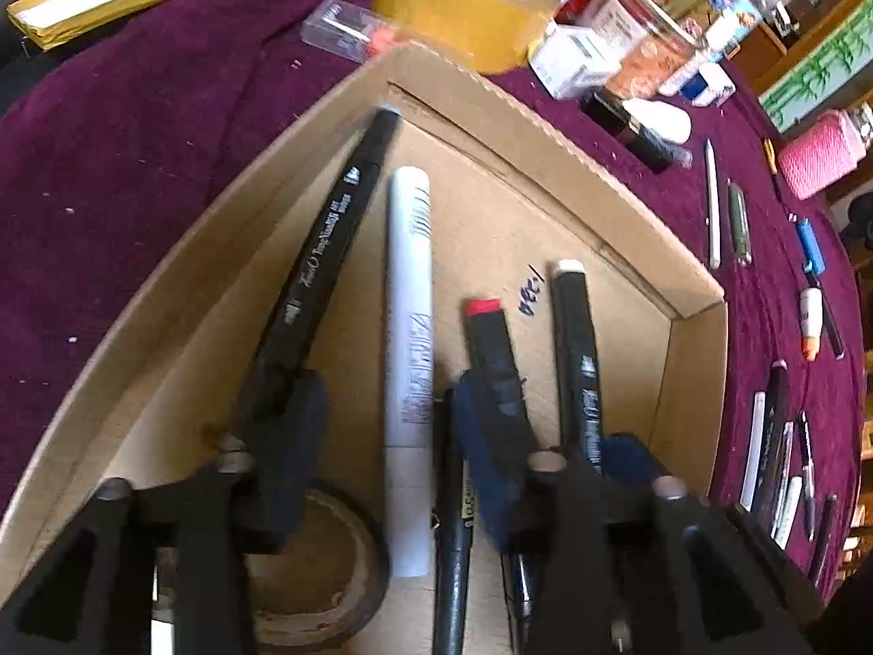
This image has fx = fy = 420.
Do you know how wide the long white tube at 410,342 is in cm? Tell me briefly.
My estimate is 1.4 centimetres.

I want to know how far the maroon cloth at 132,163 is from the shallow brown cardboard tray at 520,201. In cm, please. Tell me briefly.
Somewhere around 17.0 centimetres.

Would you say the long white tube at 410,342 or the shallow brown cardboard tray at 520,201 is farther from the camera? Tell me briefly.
The shallow brown cardboard tray.

